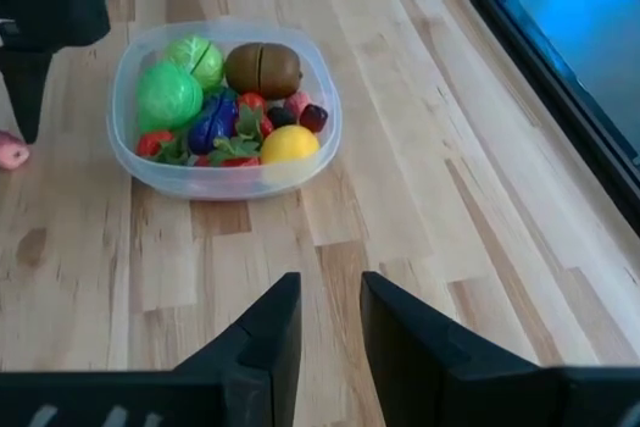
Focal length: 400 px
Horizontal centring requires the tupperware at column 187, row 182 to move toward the right.
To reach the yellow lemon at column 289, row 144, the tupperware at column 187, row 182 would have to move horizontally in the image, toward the right.
